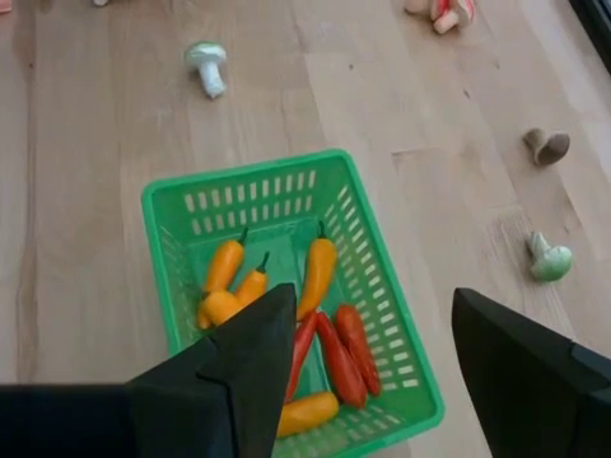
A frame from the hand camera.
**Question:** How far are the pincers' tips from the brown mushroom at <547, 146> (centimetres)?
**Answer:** 27.2 centimetres

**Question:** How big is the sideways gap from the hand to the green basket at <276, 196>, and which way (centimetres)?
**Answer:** left by 4.9 centimetres

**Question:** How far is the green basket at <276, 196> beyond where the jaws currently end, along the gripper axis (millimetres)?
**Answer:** 141 millimetres

